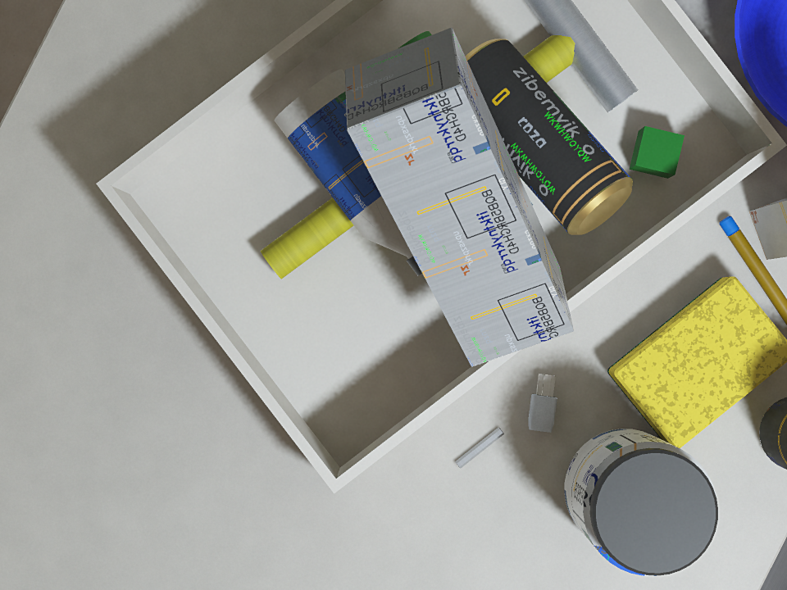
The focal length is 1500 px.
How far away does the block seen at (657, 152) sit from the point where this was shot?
Approximately 1.040 m
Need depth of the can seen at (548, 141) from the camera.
Approximately 0.947 m
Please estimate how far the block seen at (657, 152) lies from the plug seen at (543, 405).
Approximately 0.194 m
